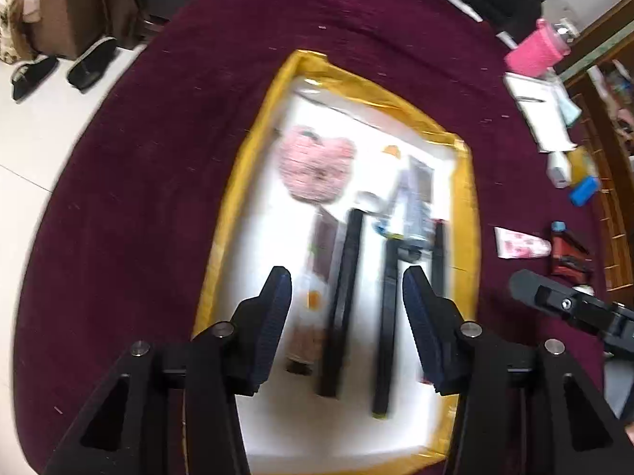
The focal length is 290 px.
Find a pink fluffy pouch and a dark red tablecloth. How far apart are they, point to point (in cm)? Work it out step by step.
Pink fluffy pouch: pixel (312, 166), depth ≈ 18.8 cm
Dark red tablecloth: pixel (137, 181), depth ≈ 15.7 cm
Offset in the image plane ≈ 11.5 cm
Depth offset = 18.8 − 15.7 = 3.1 cm
Straight-line distance = √(offset in the image plane² + depth offset²) = √(11.5² + 3.1²) = 11.9 cm
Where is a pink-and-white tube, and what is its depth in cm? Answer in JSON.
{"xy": [523, 243], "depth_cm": 31.4}
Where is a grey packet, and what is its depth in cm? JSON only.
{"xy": [415, 195], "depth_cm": 24.6}
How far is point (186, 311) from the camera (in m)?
0.147
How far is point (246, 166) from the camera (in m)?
0.151
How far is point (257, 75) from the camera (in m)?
0.227
